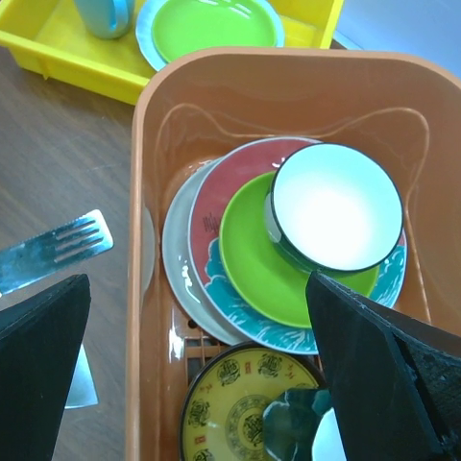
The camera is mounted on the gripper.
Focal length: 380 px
Which of these is nearer to the robot's fingertips: the mug near [109, 18] or the plate near [245, 378]?
=> The plate
Estimate the left/right move needed to align the gripper with the slotted spatula. Spell it out.
=> Left: seven inches
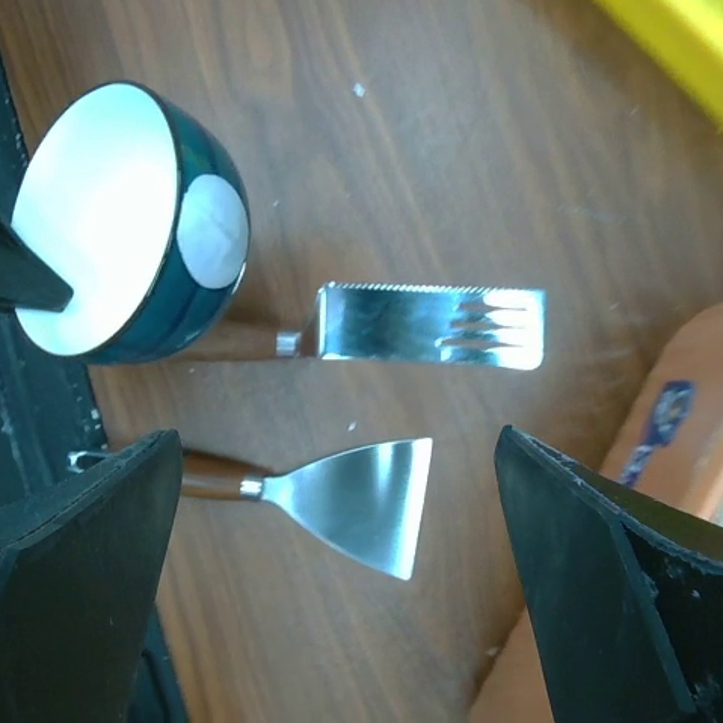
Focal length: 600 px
Which of these is nearer to the robot's fingertips: the slotted spatula near [418, 323] or the mug?
=> The mug
